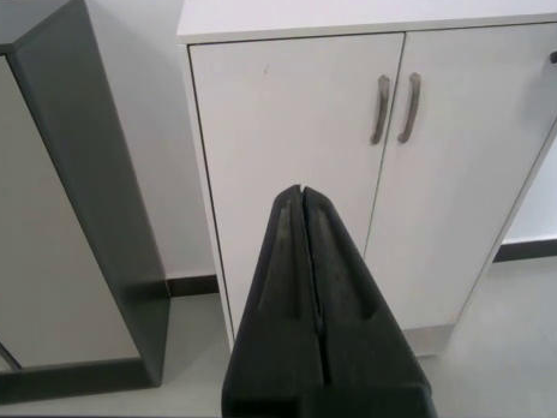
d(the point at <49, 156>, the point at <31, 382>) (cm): 65.4
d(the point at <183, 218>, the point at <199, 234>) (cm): 6.9
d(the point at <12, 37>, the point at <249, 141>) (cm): 30.5
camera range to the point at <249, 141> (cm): 53.9
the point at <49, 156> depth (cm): 51.9
